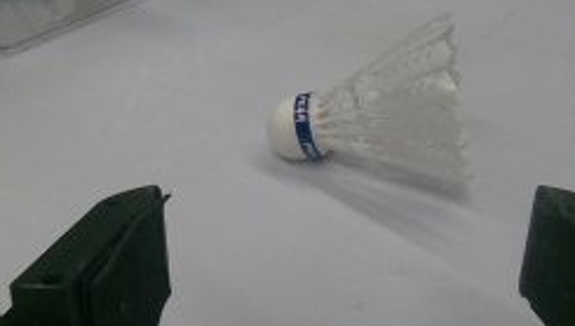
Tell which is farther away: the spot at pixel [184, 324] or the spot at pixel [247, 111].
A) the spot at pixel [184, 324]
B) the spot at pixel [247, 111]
B)

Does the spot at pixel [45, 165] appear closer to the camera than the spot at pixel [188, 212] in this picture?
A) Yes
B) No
B)

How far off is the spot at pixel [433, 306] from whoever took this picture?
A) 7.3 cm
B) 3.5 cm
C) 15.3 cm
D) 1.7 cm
C)

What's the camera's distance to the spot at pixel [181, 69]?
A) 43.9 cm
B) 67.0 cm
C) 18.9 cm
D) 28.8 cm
D)

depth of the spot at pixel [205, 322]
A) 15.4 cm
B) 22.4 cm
A)

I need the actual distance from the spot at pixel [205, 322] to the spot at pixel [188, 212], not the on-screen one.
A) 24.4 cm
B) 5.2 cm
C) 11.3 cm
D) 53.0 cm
B)

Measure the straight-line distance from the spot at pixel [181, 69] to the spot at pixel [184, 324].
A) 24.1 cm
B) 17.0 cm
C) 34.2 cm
B)

